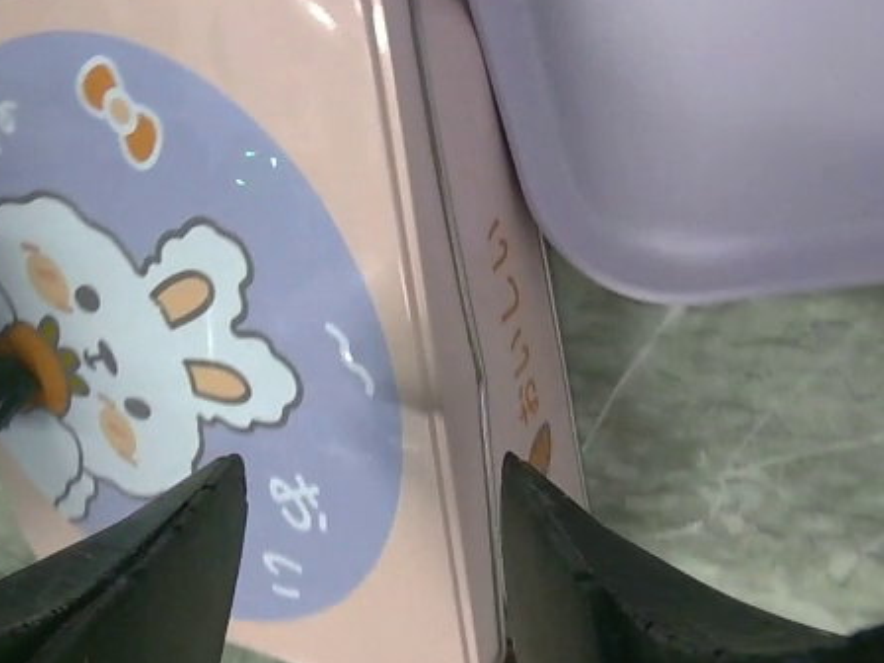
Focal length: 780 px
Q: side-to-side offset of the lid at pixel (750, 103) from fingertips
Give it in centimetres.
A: right 7.8 centimetres
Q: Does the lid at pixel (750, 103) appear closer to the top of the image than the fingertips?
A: yes
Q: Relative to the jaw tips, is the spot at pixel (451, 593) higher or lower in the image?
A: lower
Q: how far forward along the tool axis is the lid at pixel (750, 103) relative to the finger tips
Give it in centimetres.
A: 6.5 centimetres
